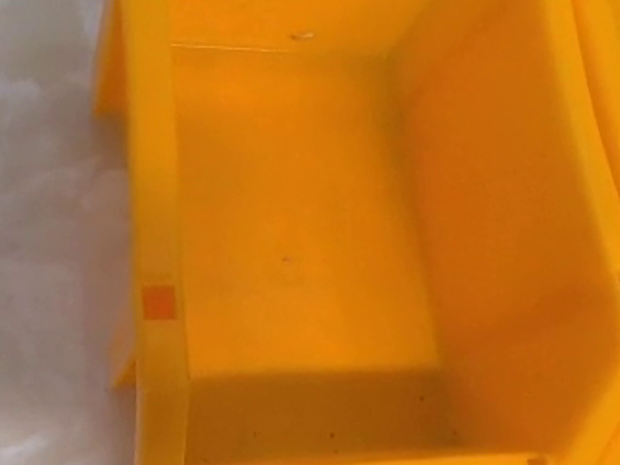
nearest pick (the spot at pixel (225, 50), the spot at pixel (510, 326)): spot at pixel (510, 326)
nearest pick (the spot at pixel (278, 54), the spot at pixel (558, 136)): spot at pixel (558, 136)
the spot at pixel (332, 359) distance to camera (cm): 23
the spot at pixel (295, 2) range from camera (cm): 25
camera depth of the spot at pixel (199, 217) (cm): 24
the spot at pixel (295, 2) → the spot at pixel (225, 50) length (cm): 3
